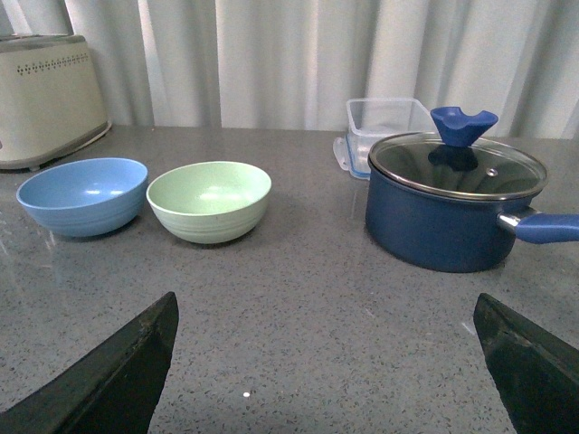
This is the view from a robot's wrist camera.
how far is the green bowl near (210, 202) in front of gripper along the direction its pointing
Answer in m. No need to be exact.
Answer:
0.33
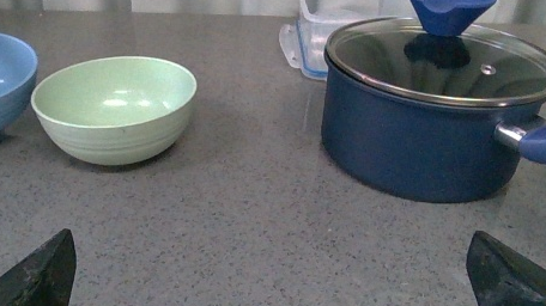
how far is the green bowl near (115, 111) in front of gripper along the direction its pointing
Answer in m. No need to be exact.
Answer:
0.32
